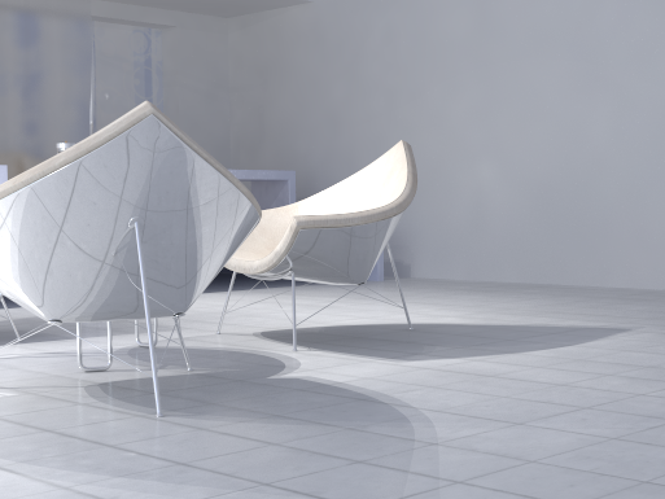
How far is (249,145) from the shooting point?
913 cm

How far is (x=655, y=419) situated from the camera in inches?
104

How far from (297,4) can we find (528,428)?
6532 mm

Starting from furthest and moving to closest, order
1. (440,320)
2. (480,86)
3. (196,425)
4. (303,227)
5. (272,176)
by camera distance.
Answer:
(272,176) > (480,86) > (440,320) > (303,227) > (196,425)

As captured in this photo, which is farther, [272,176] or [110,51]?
[110,51]

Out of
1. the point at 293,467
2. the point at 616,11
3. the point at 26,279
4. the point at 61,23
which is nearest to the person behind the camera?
the point at 293,467

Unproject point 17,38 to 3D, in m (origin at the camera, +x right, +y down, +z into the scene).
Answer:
(-1.79, -1.20, 6.62)

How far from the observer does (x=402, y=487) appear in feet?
6.67

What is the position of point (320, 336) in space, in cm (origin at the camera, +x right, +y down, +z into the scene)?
(-4, 34, 443)

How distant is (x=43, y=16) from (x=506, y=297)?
2931mm

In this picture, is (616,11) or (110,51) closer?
(616,11)

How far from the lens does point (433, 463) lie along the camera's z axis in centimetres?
222

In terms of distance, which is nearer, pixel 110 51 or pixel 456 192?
pixel 456 192

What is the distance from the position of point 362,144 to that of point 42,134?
2562 millimetres

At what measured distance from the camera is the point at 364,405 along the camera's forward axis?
289 centimetres

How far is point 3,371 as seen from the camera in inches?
141

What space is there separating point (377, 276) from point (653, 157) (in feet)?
6.51

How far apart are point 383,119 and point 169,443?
5829 mm

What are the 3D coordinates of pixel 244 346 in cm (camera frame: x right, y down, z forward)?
(-32, 35, 413)

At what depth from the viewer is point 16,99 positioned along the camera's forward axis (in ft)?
21.8

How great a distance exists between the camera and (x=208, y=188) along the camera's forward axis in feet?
9.67

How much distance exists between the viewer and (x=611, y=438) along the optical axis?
2.43m

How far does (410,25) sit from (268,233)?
11.9 feet
